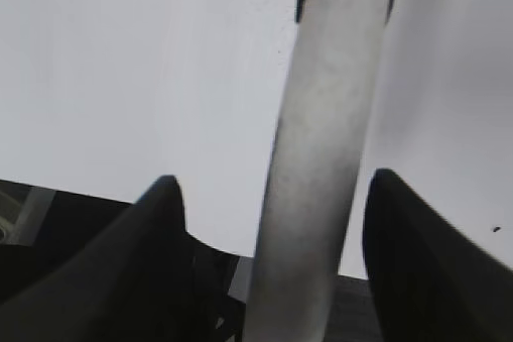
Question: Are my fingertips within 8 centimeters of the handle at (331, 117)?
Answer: Yes.

